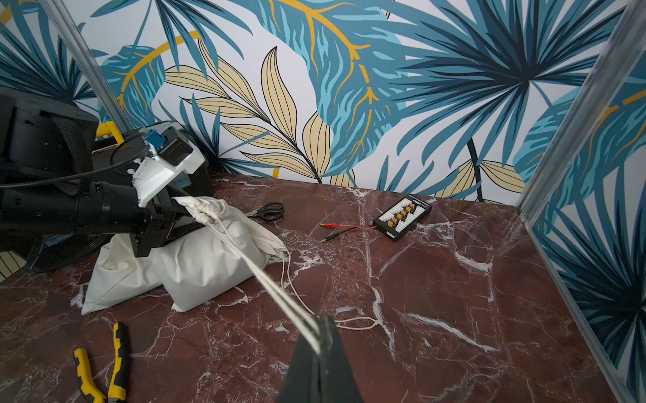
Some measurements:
The image puts the spot at pixel column 140, row 364 at a depth of 14.4 inches.
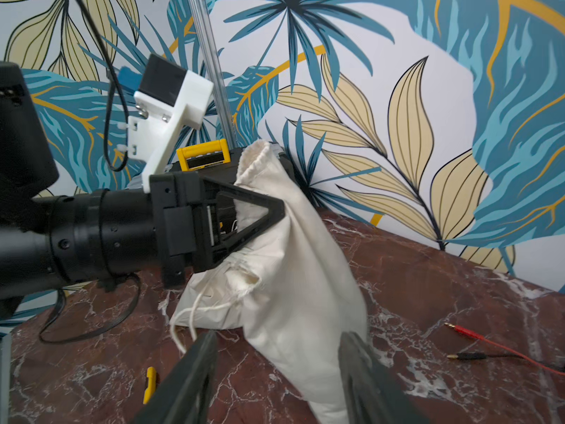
The image puts the spot at pixel column 522, row 96 at a depth of 13.8 inches.
